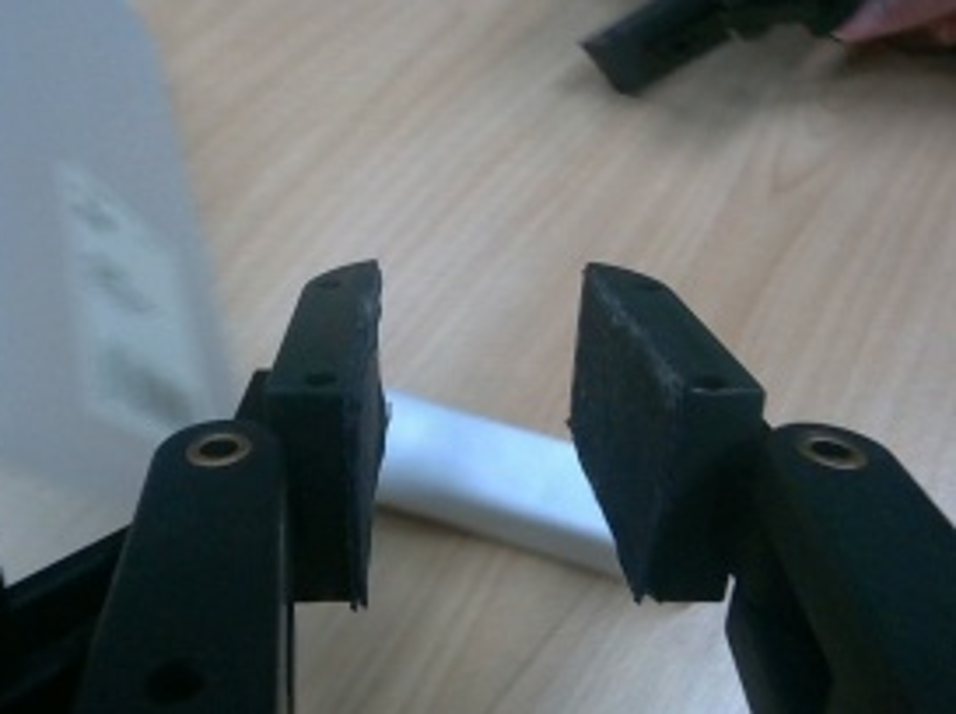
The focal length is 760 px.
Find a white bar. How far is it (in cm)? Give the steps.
Location: (492, 477)
Endpoints: (485, 538), (520, 428)
Apparent size = sqrt((520 - 485)**2 + (538 - 428)**2) = 115 px
True size ~ 2.5 cm
Distance = focal length * true size / apparent size = 760 * 2.5 / 115 = 16.5 cm
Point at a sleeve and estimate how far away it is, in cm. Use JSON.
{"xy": [43, 215], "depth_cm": 12.4}
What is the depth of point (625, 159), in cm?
23.5
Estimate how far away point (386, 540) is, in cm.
16.6
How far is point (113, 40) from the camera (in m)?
0.197
